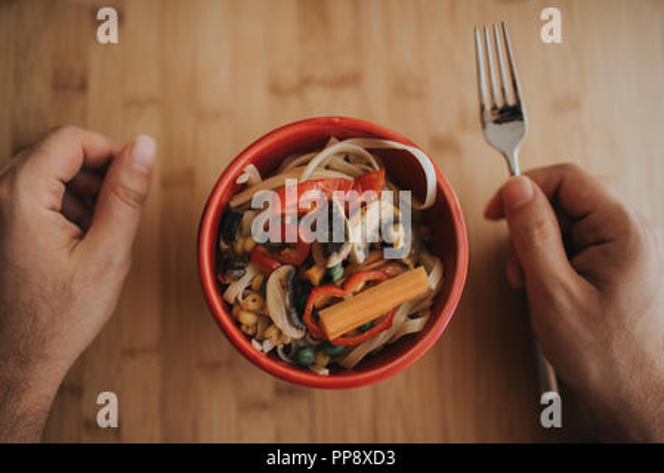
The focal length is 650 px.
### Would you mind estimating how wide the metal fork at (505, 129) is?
0.9 inches

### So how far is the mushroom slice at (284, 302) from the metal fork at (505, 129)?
6.3 inches

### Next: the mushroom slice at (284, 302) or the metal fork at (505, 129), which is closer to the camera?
the mushroom slice

